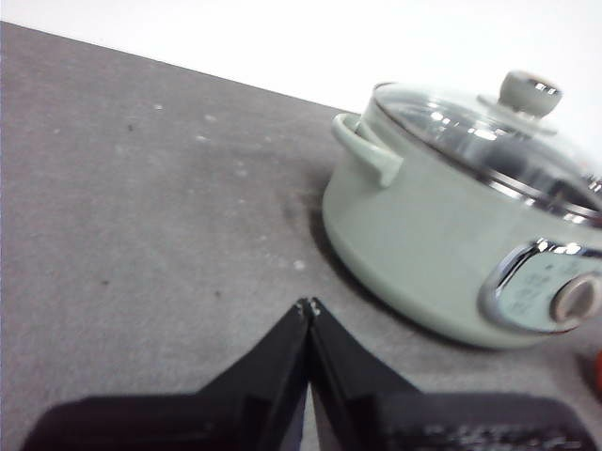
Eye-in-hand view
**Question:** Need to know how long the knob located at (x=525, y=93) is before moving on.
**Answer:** 4.3 cm

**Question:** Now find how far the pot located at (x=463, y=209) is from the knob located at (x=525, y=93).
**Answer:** 12.5 cm

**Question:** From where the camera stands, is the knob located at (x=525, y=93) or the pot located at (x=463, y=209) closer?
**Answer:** the pot

